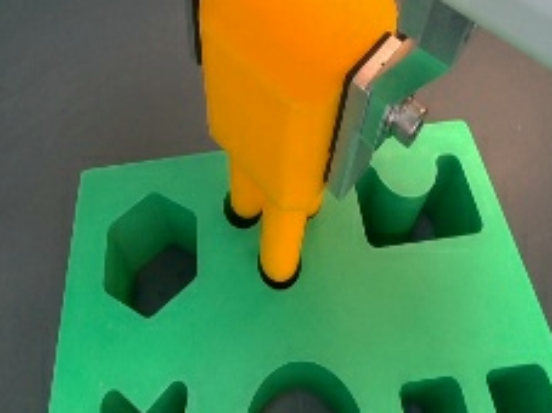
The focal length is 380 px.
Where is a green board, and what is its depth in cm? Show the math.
Location: (385, 324)
Edges: (64, 304), (538, 304)
Apparent span = 538 - 64 = 474 px
Actual span ≈ 22.8 cm
Distance from the camera = focal length * actual span / apparent span = 380 * 22.8 / 474 = 18.3 cm
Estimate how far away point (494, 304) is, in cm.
17.9
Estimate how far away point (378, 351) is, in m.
0.17
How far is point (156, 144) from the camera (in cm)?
28.6
